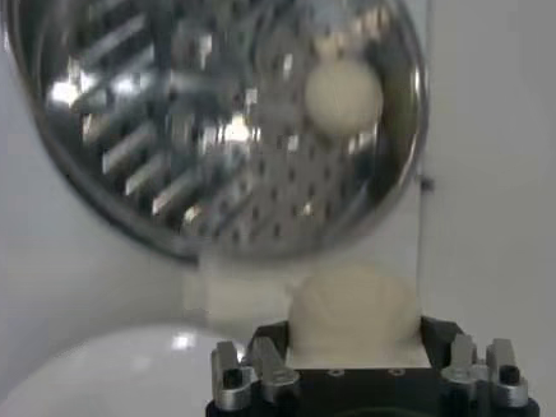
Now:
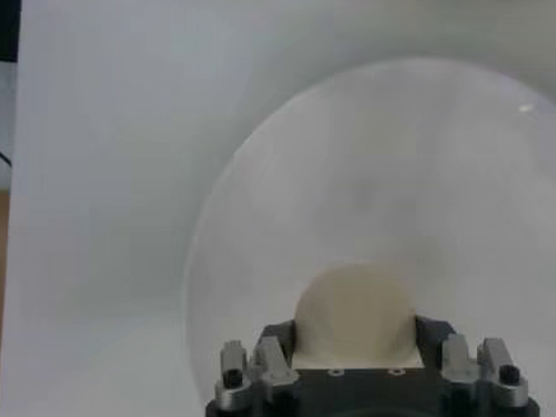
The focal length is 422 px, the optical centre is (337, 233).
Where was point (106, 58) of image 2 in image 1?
out of view
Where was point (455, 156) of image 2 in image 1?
[174, 361]
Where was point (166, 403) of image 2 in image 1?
out of view
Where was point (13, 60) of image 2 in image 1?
out of view
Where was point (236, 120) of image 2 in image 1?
[6, 350]
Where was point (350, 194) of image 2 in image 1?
[94, 395]
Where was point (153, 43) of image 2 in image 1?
out of view
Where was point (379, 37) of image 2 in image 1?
[123, 285]
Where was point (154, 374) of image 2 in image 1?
out of view
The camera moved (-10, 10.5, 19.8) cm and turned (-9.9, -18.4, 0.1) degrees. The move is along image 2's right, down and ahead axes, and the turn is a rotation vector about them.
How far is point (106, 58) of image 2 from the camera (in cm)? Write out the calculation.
In image 1: out of view, so can't triangulate
Depth by eye ≈ 25.6 cm
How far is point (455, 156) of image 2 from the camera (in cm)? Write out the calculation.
In image 1: (174, 361)
Lens distortion: small
With the camera's turn undone = (174, 361) rotated by (9.9, 18.4, -0.1) degrees = (320, 279)
Shift in x = 320 - 455 = -135 px
Pixels from centre = 320 - 337 = -17 px
Depth = (focal length * move right - pixels from centre * move ahead) / shift = (422 * (-10) - (-17) * 19.8) / (-135) = (-4220 - (-336.6)) / (-135) = -3883.4 / (-135) = 28.8 cm
